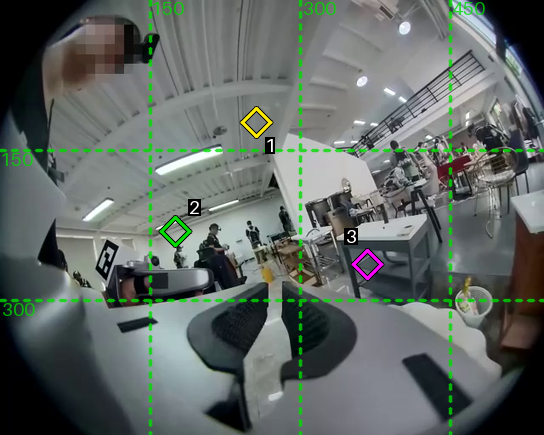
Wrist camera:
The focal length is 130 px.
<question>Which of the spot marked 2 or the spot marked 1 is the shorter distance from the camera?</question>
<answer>spot marked 1</answer>
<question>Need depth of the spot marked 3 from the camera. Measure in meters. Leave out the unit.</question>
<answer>1.11</answer>
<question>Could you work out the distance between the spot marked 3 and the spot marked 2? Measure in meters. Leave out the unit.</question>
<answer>5.72</answer>
